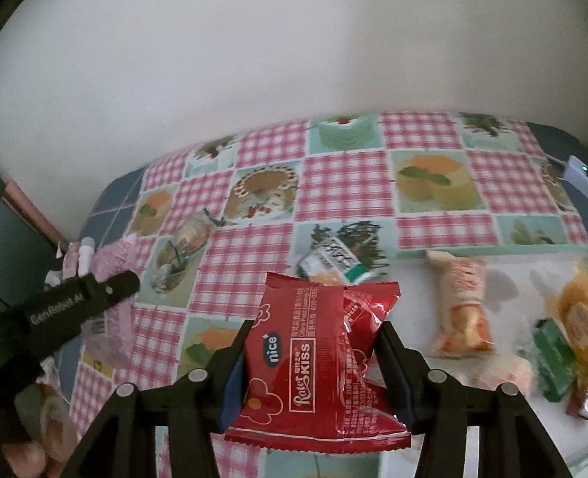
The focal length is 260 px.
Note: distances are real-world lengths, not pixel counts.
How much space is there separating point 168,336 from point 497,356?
34.0 cm

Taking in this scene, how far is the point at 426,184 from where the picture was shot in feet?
0.960

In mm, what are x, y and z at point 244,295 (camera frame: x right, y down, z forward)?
(-55, 61, 278)

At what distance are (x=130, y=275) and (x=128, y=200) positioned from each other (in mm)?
475

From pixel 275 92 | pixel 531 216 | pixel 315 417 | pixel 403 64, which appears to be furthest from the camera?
pixel 275 92

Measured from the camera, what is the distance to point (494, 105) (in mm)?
318

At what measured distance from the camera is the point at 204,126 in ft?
1.605

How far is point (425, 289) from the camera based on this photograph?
0.710ft

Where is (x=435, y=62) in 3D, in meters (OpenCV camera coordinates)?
(0.220, -0.297, 0.304)

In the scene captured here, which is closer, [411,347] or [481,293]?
[481,293]

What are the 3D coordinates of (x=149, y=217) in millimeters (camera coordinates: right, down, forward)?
(-275, -45, 438)

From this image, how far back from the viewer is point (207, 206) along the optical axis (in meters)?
0.394

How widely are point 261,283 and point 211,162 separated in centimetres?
27.1

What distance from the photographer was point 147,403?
61 mm

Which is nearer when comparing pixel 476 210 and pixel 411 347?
pixel 411 347

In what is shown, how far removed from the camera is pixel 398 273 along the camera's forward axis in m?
0.230

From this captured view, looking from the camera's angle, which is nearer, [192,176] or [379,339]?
[379,339]

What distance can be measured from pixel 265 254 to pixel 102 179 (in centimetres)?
72.4

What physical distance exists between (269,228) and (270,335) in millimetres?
241

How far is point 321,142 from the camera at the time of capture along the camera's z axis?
1.253 feet

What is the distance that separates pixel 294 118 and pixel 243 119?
103mm

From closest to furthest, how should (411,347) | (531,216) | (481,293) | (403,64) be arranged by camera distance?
(481,293), (411,347), (531,216), (403,64)

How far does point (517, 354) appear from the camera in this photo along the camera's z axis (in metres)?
0.150
